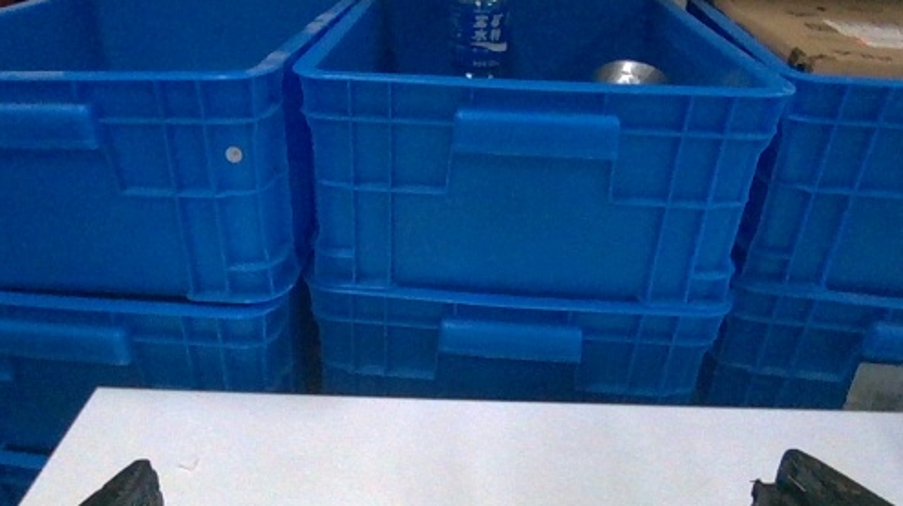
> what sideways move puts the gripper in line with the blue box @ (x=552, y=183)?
9.3 centimeters to the right
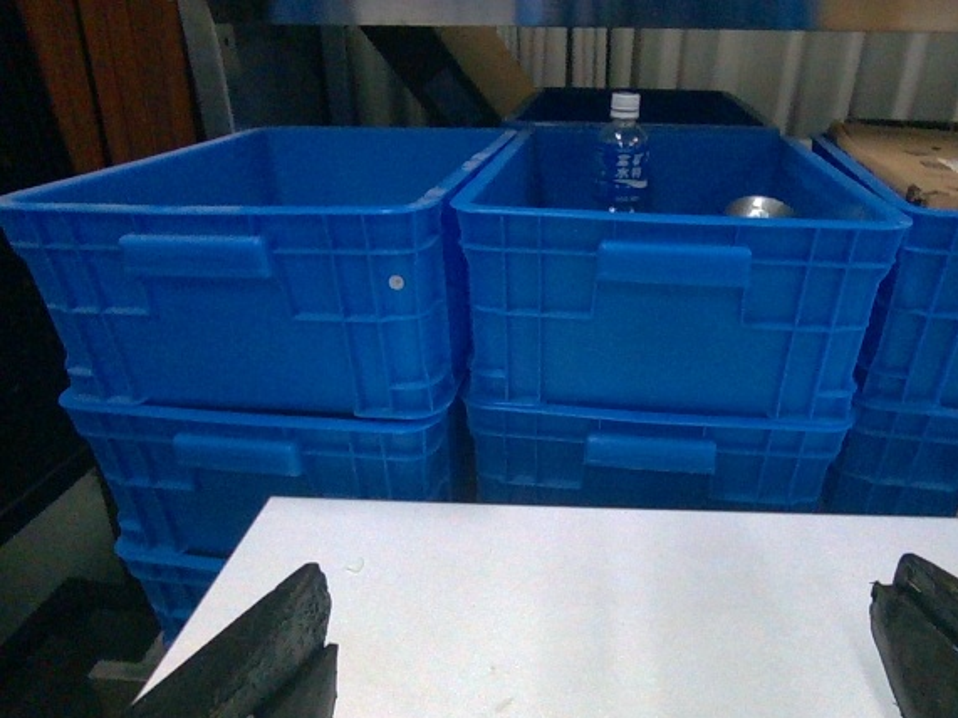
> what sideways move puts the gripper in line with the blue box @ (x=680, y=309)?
8.7 centimeters to the right
